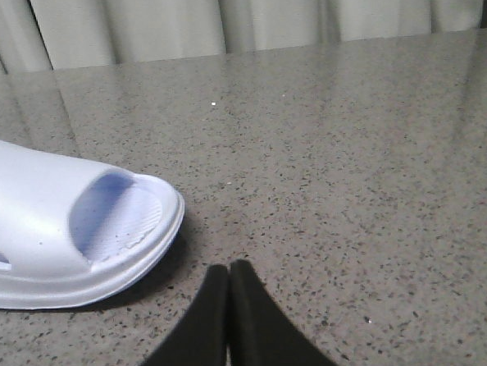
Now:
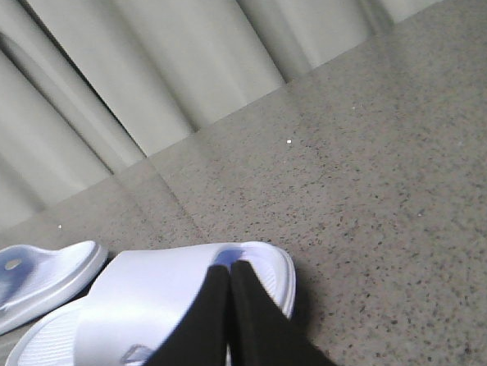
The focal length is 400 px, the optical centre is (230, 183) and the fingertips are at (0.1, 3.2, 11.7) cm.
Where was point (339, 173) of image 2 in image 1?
[252, 145]
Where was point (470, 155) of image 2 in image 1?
[373, 165]
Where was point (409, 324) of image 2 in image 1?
[277, 289]
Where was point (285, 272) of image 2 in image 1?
[174, 211]
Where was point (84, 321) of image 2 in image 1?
out of view
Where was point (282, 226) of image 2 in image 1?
[181, 175]
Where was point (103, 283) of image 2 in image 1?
out of view
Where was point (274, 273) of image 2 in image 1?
[161, 209]
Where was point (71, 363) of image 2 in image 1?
out of view
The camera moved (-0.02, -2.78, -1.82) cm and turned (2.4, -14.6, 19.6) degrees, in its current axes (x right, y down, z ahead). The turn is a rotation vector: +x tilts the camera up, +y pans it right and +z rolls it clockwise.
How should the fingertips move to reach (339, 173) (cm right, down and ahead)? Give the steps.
Same point in image 1: (252, 145)
Lens distortion: small
With the camera's turn undone = (252, 145) rotated by (-2.4, 14.6, -19.6) degrees = (344, 137)
Parallax in y = 137 − 173 = -36 px
Pixels from centre = 137 − 183 = -46 px
Depth = (focal length × move down − pixels from centre × move ahead) ÷ parallax = (400 × (-2.78) − (-46) × (-1.82)) ÷ (-36) = (-1112 − 83.72) ÷ (-36) = -1195.72 ÷ (-36) = 33.2 cm
Right of the camera = (x − centre x) × depth ÷ focal length = (339 − 230) × 33.2 ÷ 400 = 9.0 cm
Down from the camera = (y − centre y) × depth ÷ focal length = (173 − 183) × 33.2 ÷ 400 = -0.8 cm
From the fingertips = (right, down, depth) − fingertips = (9.0, -0.8, 33.2) − (0.1, 3.2, 11.7) = (8.9, -4.0, 21.5) cm
Between the fingers? no
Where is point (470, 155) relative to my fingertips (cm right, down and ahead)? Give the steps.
Same point in image 1: (373, 165)
Lens distortion: small
With the camera's turn undone = (373, 165) rotated by (-2.4, 14.6, -19.6) degrees = (485, 108)
Parallax in y = 108 − 155 = -47 px
Pixels from centre = 108 − 183 = -75 px
Depth = (focal length × move down − pixels from centre × move ahead) ÷ parallax = (400 × (-2.78) − (-75) × (-1.82)) ÷ (-47) = (-1112 − 136.5) ÷ (-47) = -1248.5 ÷ (-47) = 26.6 cm
Right of the camera ≈ 15.7 cm
Down from the camera ≈ -1.8 cm
From the fingertips = (right, down, depth) − fingertips = (15.7, -1.8, 26.6) − (0.1, 3.2, 11.7) = (15.6, -5.0, 14.9) cm
Between the fingers? no
